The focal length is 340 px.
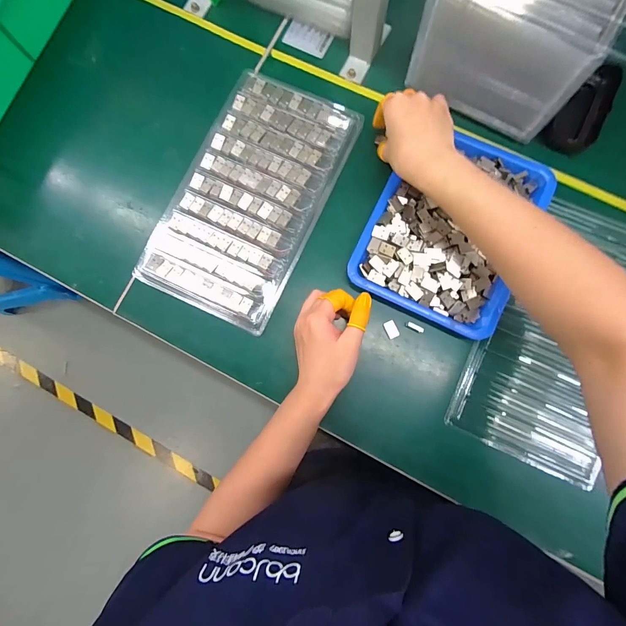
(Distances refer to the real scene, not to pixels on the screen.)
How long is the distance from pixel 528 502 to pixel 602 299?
0.235 meters

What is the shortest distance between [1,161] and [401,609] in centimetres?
66.7

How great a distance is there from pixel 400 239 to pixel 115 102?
1.385ft

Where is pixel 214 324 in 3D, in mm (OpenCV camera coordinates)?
(-119, 14, 408)

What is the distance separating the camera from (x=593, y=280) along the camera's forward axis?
0.246 meters

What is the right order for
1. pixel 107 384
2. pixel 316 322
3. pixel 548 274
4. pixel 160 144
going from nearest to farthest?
pixel 548 274 < pixel 316 322 < pixel 160 144 < pixel 107 384

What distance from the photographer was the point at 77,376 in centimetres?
117.4

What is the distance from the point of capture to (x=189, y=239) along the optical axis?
39.6cm

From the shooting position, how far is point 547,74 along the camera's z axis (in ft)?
1.112

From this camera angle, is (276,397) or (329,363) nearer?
(329,363)

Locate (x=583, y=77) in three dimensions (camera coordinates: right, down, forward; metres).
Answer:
(0.257, -0.224, 0.322)

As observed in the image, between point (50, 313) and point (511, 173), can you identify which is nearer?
point (511, 173)

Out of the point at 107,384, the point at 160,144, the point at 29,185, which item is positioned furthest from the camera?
the point at 107,384

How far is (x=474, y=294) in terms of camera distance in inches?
14.87

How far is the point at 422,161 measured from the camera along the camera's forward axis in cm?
31.3

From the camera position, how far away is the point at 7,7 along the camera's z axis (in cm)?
40.2

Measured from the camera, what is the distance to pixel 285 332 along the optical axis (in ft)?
1.310

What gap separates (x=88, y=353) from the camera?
3.816ft

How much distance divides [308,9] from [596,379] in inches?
21.03

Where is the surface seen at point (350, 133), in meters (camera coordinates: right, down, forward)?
(0.046, -0.219, 0.413)

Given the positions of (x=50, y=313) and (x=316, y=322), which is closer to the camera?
(x=316, y=322)

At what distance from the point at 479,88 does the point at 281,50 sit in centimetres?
25.5

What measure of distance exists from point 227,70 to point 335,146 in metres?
0.198
